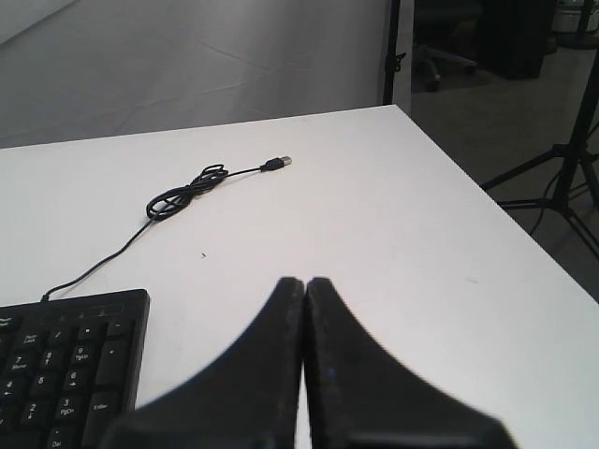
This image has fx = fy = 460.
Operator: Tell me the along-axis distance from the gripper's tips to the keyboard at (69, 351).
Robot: Still 135 millimeters.
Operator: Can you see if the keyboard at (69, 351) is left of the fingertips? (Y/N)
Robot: Y.
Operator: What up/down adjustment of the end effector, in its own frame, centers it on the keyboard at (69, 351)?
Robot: Shift 108 millimeters down.
